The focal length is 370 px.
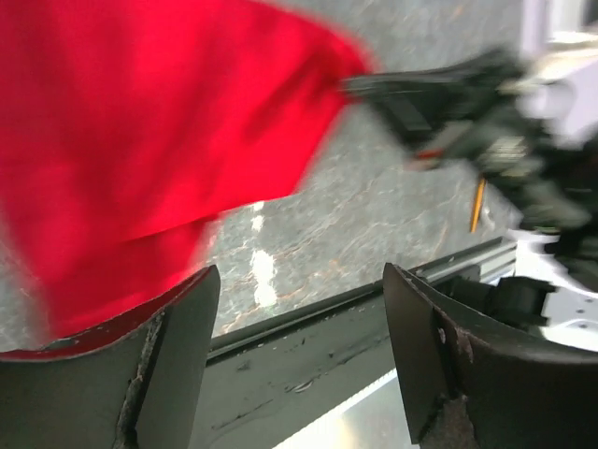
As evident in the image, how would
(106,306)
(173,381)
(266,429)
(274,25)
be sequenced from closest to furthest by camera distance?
1. (173,381)
2. (106,306)
3. (274,25)
4. (266,429)

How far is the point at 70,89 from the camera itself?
223 mm

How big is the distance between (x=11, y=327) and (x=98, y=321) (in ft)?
0.15

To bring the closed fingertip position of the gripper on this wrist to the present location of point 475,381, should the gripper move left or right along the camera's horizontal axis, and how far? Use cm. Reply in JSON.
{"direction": "right", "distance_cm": 3.4}

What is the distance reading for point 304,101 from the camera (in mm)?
348

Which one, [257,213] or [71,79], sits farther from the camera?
[257,213]

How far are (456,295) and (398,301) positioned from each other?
0.49m

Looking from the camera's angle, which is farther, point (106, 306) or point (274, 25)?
point (274, 25)

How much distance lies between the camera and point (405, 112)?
0.983 ft

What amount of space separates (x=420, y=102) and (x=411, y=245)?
259 mm

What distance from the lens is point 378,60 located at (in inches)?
16.42

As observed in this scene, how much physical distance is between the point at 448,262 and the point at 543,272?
0.33 metres

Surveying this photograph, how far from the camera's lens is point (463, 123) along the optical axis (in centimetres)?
28.0

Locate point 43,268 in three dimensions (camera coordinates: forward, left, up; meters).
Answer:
(0.225, 0.162, -0.026)

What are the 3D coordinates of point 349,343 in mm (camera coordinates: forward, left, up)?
(438, -55, -140)

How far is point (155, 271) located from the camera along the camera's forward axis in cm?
27.3

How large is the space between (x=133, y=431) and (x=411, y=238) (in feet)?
1.54

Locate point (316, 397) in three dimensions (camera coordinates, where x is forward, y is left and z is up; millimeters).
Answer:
(407, -14, -190)

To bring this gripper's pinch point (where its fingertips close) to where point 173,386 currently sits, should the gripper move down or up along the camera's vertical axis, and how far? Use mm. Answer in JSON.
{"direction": "down", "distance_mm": 24}

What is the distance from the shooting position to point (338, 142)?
1.275ft

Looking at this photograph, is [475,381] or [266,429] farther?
[266,429]

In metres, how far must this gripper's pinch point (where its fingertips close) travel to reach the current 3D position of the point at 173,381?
0.07

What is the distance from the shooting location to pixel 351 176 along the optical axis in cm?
40.9

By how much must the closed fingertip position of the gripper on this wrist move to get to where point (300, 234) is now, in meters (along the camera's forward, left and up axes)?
(0.218, 0.002, 0.011)

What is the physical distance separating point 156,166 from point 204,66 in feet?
0.28

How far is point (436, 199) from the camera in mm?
544

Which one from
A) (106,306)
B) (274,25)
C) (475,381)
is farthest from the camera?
(274,25)
